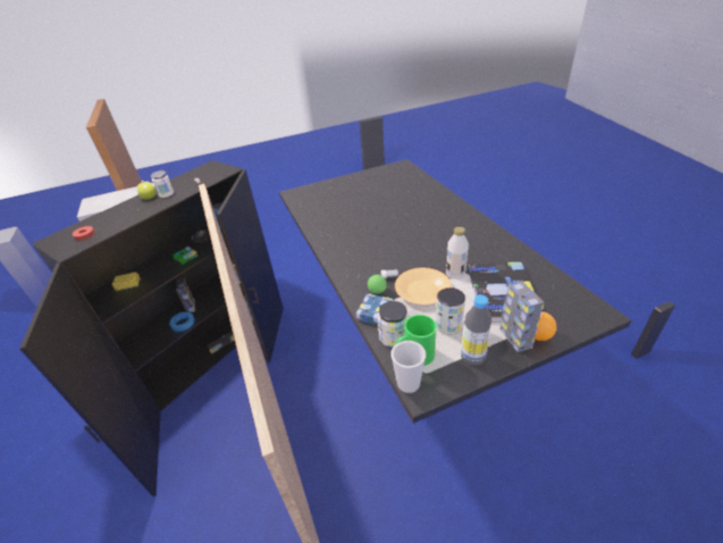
Query: Find the distance between the jar at [392, 322] and the camera. Tell me briefly.
Result: Around 99.9 cm.
Query: Pick the nearer of the mug at [421, 328] and pixel [344, 504]. Tell me briefly.
Result: Looks like the mug at [421, 328].
Query: i need the depth for the bottle at [476, 332]
Answer in a sentence.
Result: The bottle at [476, 332] sits about 92.3 cm away.
Query: Which is closer: pixel [465, 350], pixel [695, 401]? Tell me briefly.
Result: Should be pixel [465, 350].
Query: What's the distance to pixel [507, 317] from the camera position? Tell me briefly.
Result: 101.9 cm, roughly.
Query: Check whether pixel [703, 492] lies at a greater depth than pixel [410, 339]. Return a boolean.
Result: True
Query: the depth at pixel [545, 307]? Answer in a sentence.
Result: That's 113.0 cm.
